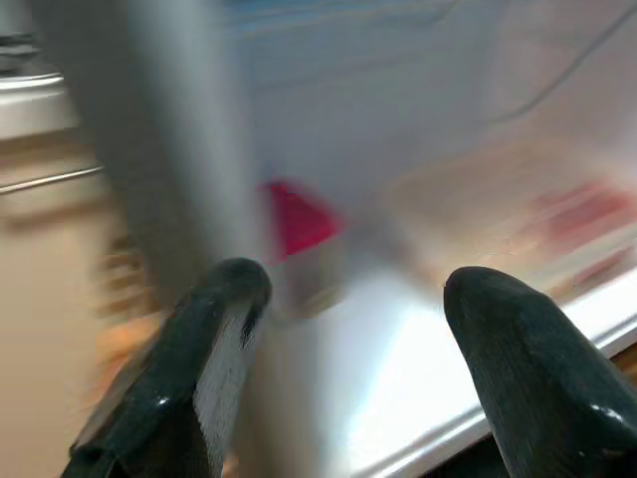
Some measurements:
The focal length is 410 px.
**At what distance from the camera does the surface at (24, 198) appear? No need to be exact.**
Roughly 46 centimeters.

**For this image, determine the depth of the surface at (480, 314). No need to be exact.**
Roughly 8 centimeters from the viewpoint.

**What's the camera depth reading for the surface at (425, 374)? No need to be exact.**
It's about 25 centimeters away.

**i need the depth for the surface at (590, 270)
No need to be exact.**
I'd estimate 30 centimeters.

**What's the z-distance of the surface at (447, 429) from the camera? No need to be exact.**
I'd estimate 22 centimeters.

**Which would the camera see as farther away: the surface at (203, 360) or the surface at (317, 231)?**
The farther one is the surface at (317, 231).

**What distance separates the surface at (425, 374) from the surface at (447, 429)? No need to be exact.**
I get 3 centimeters.

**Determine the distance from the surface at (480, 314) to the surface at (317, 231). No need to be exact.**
The distance is about 19 centimeters.

